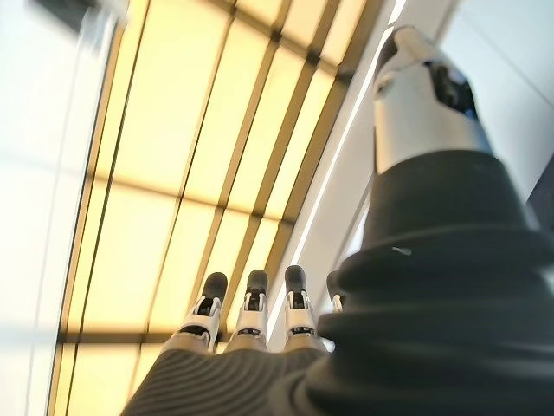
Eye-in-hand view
- In this picture, how far from the camera is point x=181, y=310 (cm)? Return JSON.
- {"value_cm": 104.1}
- In this picture, how far from the camera is point x=174, y=321 (cm)? Return JSON.
- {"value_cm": 104.7}
- In this picture, how far from the camera is point x=195, y=292 (cm)? Return JSON.
- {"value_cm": 103.8}
- In this picture, how far from the camera is point x=122, y=399 (cm)? Return JSON.
- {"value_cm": 106.0}
- How far apart, point to point, are point x=181, y=310 and point x=195, y=292 (cm)? Return JSON.
- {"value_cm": 9.0}
- Distance from point x=174, y=321 to point x=122, y=399 (cm)? Return JSON.
- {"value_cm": 37.8}
